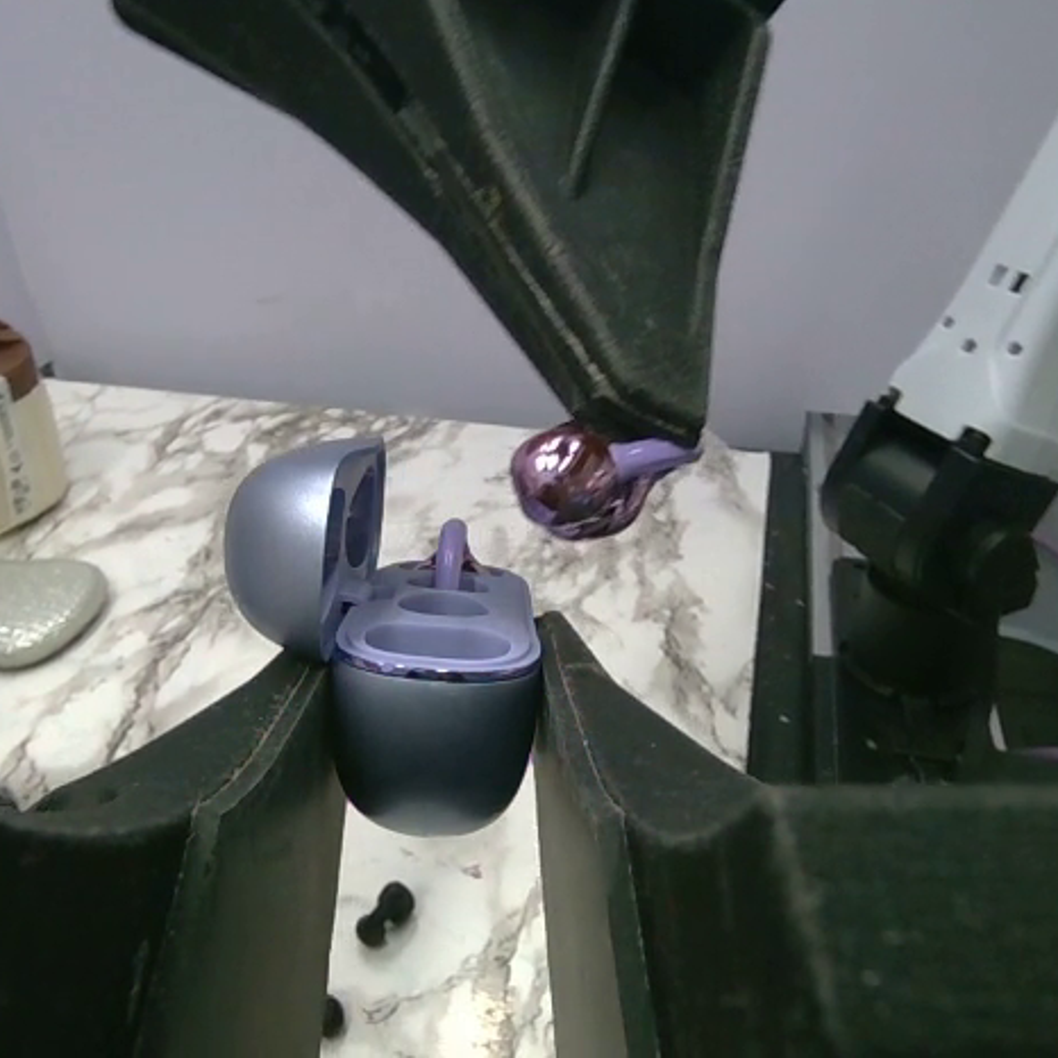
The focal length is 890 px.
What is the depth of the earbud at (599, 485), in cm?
10.7
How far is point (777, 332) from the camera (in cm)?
68.8
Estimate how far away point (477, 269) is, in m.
0.122
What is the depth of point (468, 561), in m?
0.147
